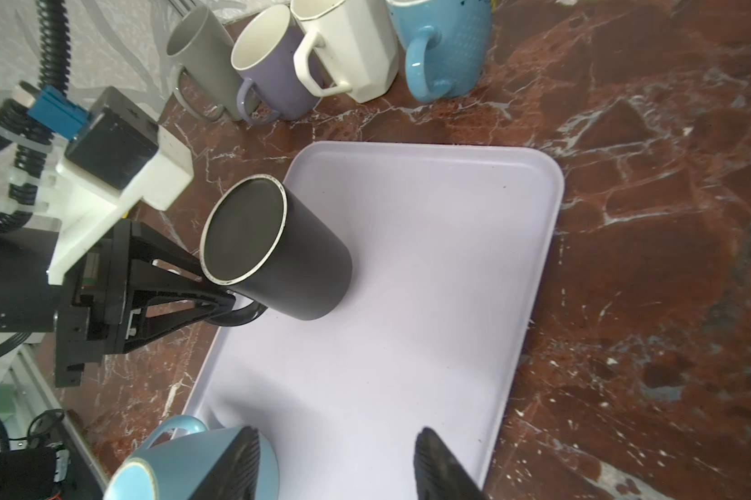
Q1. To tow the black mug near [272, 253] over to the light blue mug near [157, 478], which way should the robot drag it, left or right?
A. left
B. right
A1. A. left

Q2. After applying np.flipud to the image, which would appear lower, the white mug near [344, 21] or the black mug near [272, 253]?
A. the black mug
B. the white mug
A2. B. the white mug

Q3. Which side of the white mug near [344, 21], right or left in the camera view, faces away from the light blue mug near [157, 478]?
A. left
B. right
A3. B. right

